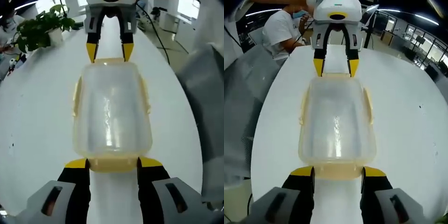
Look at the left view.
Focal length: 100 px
**Question:** What depth would a depth sensor at the camera report for the white table @ [30, 130]? Roughly is fine.
**Answer:** 222 mm

**Question:** Please compute the straight-line distance between the white table @ [30, 130] and the end latch @ [113, 165]. Roughly is fine.
**Answer:** 275 mm

**Question:** Tell me whether the point at [184, 153] is closer to the camera than the end latch @ [113, 165].
**Answer:** Nope

**Question:** Order the point at [61, 37] and the point at [150, 165] by distance to the camera: which is closest?
**Answer:** The point at [150, 165]

**Question:** How big is the depth gap between the point at [50, 52] and the point at [189, 98]? Roughly is fine.
**Answer:** 155 mm

**Question:** From the camera, how far is the point at [128, 159]? Roughly is fine.
**Answer:** 108 mm

